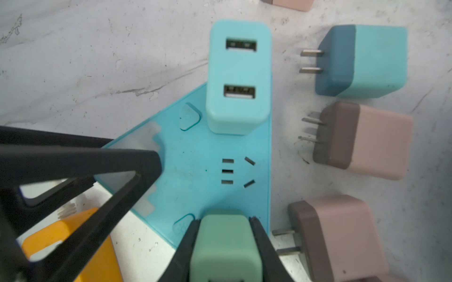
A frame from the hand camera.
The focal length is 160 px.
Input: Zoomed in at the bottom of this image and scrolling up, which of the light-blue plug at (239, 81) or the turquoise power strip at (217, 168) comes into view first?
A. the light-blue plug B. the turquoise power strip
Output: B
Input: Under the rule 'ignore the light-blue plug unless it is the nearer of it and the turquoise power strip to the lens', is the light-blue plug ignored?
A. yes B. no
Output: B
